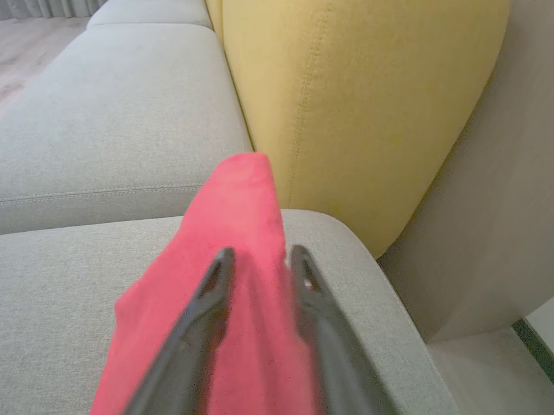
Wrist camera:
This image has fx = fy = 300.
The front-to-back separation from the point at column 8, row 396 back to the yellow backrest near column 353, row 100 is 21.2 cm.
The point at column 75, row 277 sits 29.8 cm from the camera.
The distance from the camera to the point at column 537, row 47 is 39.9 cm.
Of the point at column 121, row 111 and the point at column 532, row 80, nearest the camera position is the point at column 532, row 80.
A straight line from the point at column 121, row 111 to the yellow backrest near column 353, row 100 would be 47.0 cm long.
